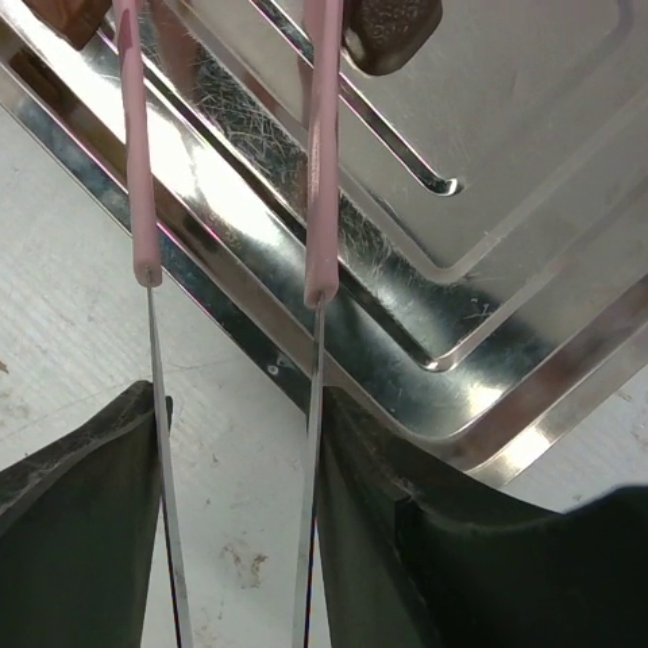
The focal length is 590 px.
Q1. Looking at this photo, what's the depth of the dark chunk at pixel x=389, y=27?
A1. roughly 182 mm

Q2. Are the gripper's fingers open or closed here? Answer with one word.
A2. Open

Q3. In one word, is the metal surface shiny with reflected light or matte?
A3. Shiny

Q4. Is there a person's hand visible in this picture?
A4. No, there is no person's hand in view.

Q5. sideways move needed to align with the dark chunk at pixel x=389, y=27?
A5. right 48 mm

